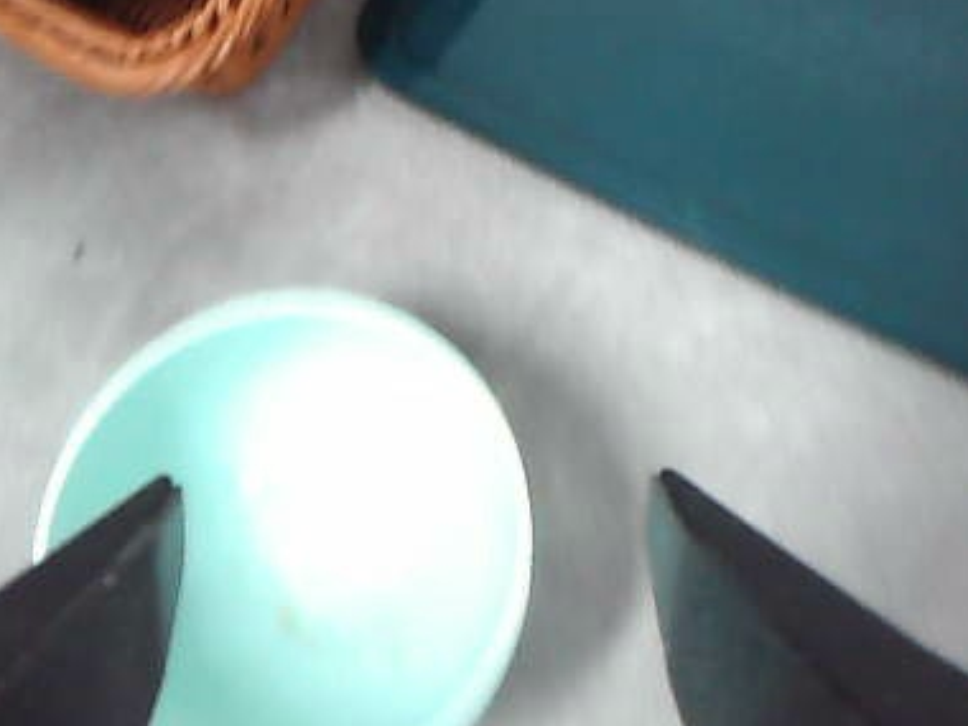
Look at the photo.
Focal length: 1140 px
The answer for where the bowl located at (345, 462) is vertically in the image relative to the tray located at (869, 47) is down.
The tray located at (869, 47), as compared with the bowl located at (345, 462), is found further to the right in the image.
